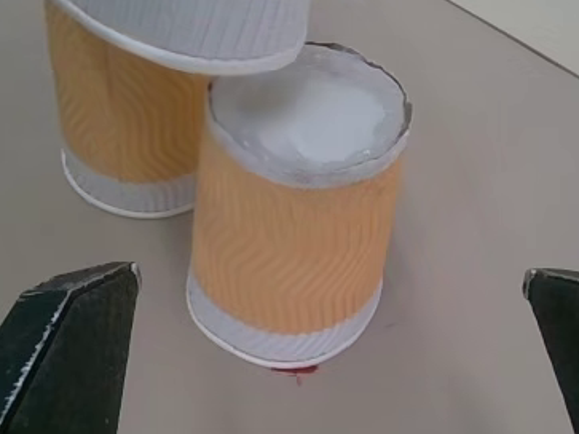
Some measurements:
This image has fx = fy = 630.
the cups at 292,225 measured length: 106 mm.
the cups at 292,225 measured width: 61 mm.
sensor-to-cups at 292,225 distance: 174 mm.
